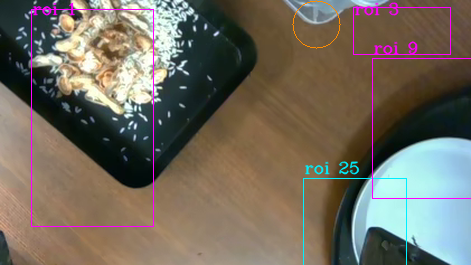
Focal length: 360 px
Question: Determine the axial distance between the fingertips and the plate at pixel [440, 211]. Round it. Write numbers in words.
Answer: Twenty-four centimetres

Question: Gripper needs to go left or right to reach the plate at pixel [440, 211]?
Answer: Right

